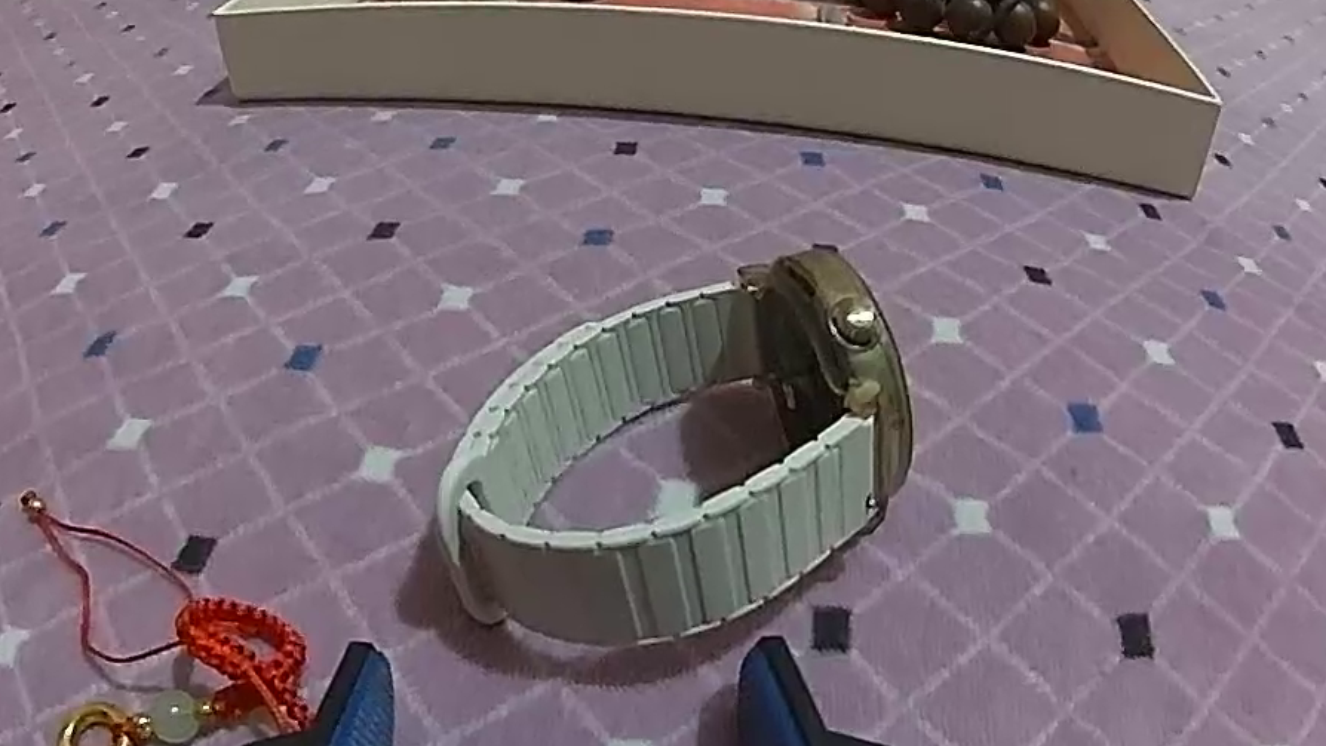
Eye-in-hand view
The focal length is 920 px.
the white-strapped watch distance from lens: 14 centimeters
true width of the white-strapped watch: 7 centimeters
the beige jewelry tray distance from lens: 22 centimeters
